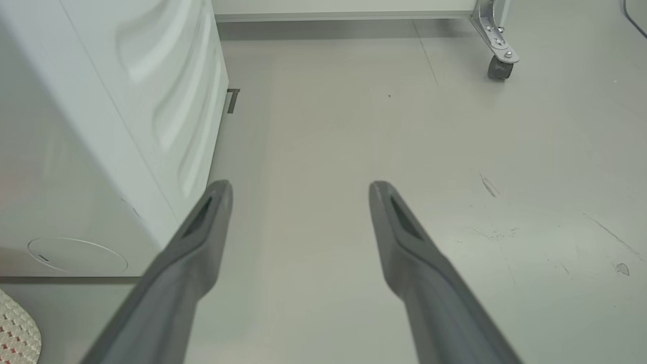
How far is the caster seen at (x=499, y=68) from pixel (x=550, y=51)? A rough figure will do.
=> 22 cm
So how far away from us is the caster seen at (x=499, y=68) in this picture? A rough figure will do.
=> 77 cm
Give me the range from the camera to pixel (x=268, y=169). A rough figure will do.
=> 62 cm
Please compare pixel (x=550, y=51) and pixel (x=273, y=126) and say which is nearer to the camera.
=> pixel (x=273, y=126)
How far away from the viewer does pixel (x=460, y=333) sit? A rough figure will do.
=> 7 cm
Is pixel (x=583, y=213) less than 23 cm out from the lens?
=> no
